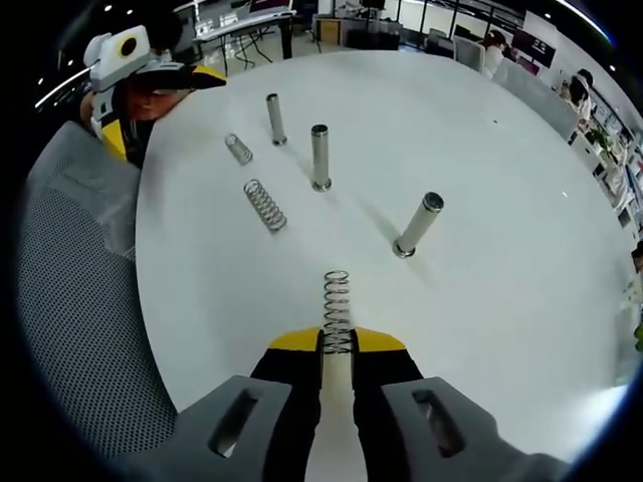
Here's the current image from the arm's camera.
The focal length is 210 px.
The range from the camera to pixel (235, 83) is thirty-five centimetres.
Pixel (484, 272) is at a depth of fourteen centimetres.
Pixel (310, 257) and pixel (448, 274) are ten centimetres apart.
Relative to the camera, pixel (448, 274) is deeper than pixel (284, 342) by five centimetres.
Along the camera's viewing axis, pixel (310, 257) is fifteen centimetres out.
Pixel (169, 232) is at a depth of sixteen centimetres.
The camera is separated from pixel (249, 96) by thirty centimetres.
